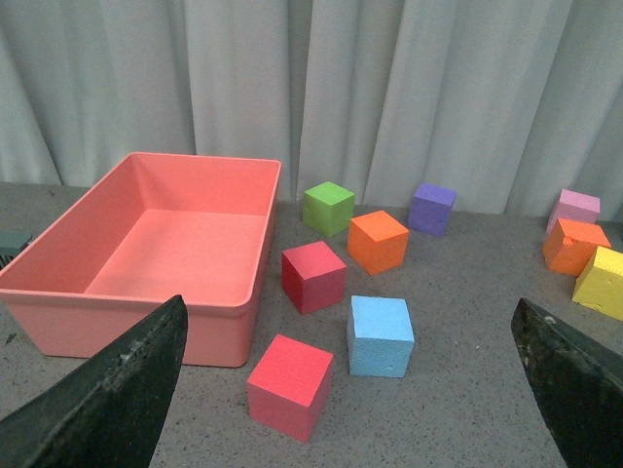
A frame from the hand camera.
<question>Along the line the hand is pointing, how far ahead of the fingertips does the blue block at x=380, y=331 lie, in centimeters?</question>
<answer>Roughly 21.3 centimeters.</answer>
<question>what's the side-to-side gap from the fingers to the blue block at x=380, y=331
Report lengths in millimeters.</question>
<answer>61 millimeters to the right, more or less.</answer>
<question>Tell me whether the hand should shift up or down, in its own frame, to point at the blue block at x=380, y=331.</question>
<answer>It's down in the gripper's frame.</answer>
